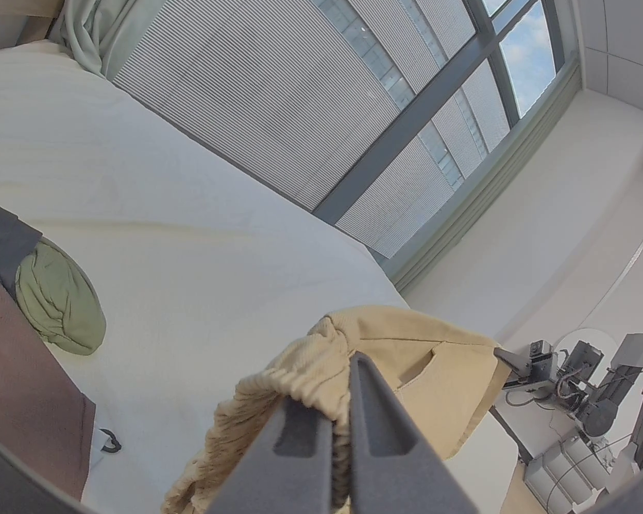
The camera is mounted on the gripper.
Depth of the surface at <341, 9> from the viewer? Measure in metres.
0.885

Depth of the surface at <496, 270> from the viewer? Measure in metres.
1.842

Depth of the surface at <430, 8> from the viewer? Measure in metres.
0.984

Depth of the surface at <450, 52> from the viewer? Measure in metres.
1.219

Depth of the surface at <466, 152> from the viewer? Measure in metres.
1.686

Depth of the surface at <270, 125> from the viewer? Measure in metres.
1.179

